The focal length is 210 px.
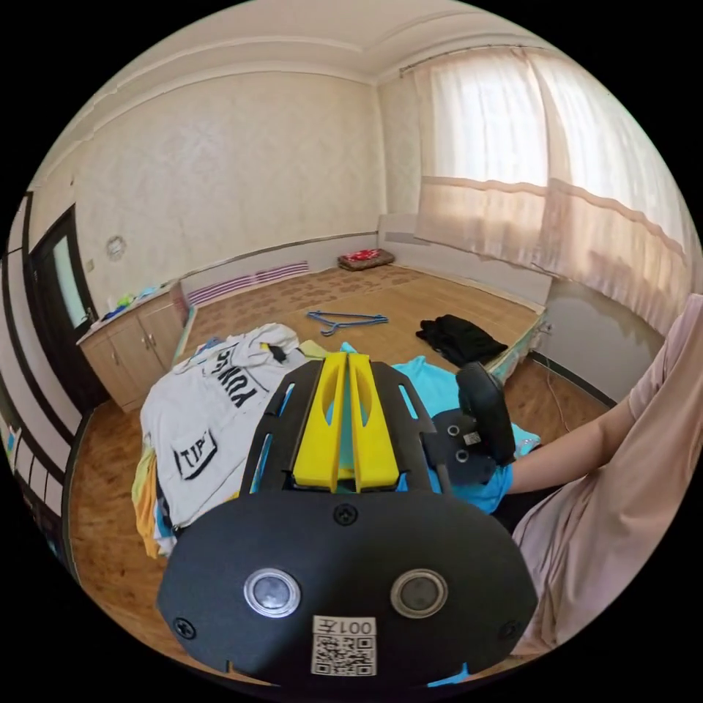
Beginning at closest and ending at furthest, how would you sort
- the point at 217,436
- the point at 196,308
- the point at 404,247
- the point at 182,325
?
the point at 217,436 → the point at 182,325 → the point at 196,308 → the point at 404,247

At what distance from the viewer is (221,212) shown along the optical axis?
1.331 m

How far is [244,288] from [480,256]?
209.1 cm

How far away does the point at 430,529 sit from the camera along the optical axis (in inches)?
1.64

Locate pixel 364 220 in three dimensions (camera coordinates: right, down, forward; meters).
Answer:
(0.113, -1.549, 2.070)

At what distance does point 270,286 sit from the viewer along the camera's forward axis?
69.30 inches

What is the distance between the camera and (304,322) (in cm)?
105.8

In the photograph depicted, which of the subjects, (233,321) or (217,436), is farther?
(233,321)

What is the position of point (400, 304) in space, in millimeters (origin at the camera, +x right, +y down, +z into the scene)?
(275, -306, 1176)

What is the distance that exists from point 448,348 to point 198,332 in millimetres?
1451

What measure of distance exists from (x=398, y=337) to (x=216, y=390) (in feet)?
2.356

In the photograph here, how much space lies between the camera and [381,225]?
7.016 feet

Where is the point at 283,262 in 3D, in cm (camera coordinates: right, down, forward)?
(-70.4, -92.1, 184.3)

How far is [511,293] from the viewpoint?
125.2 centimetres

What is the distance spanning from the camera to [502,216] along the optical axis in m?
1.067

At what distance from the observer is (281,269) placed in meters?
1.860

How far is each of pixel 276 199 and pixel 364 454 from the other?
2.221 m

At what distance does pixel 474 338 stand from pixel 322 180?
2.095 metres

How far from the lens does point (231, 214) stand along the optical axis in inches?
54.75

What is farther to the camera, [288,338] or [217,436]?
[288,338]

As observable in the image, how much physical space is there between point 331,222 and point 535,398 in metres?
2.424

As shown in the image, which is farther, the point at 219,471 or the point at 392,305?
the point at 392,305

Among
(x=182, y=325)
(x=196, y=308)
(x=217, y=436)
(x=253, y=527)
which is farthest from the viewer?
(x=196, y=308)
